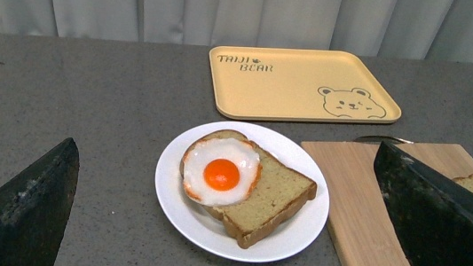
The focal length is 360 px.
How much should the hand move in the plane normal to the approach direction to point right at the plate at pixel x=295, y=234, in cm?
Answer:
Right 9.7 centimeters, then down 24.6 centimeters.
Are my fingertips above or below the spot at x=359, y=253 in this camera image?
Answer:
Above.
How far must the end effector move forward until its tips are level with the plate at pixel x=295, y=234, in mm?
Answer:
159 millimeters.
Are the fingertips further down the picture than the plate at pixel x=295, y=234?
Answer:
No.
